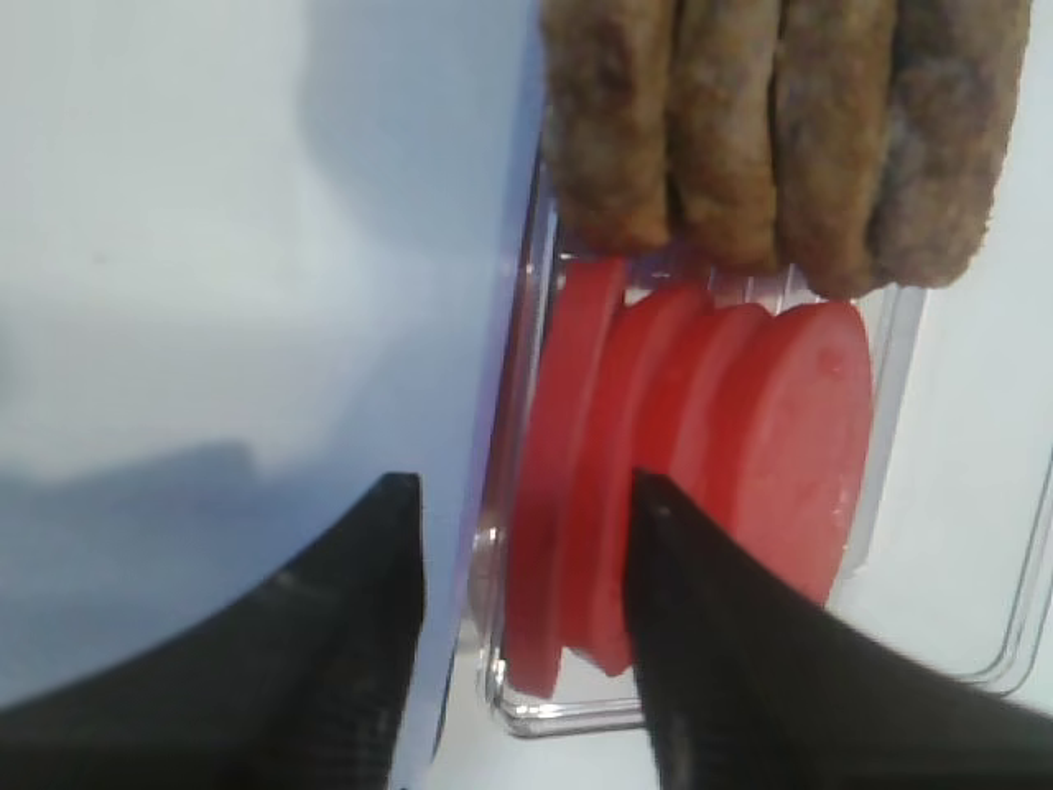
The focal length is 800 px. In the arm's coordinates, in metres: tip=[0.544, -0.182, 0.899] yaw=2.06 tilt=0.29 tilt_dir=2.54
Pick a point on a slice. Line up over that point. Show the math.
Slice: pixel (594, 292)
Going straight down, the gripper lands at: (498, 532)
Error right in the image ~ 0.017 m
Error up in the image ~ 0.041 m
Image right, in the arm's axes = (cos(yaw), sin(yaw)) = (cos(2.06), sin(2.06)) = (-0.470, 0.883)
Image up, in the arm's axes = (-sin(yaw), cos(yaw)) = (-0.883, -0.470)
Move = error right * image right + error up * image up = 0.017 * (-0.470, 0.883) + 0.041 * (-0.883, -0.470) = (-0.044, -0.004) m
Goal = tip + move = (0.544, -0.182) + (-0.044, -0.004) = (0.500, -0.186) m
Length of the move = sqrt((-0.044)**2 + (-0.004)**2) = 0.044 m
Lined up already (within 0.02 m)? 0.044 >= 0.02, so no
